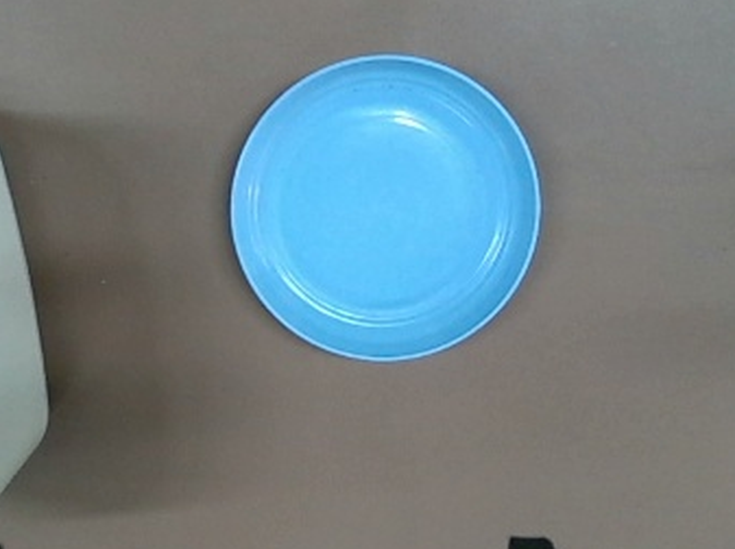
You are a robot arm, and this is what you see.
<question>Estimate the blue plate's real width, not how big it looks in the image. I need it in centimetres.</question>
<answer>19.7</answer>
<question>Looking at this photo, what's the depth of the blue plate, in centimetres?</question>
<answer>55.2</answer>
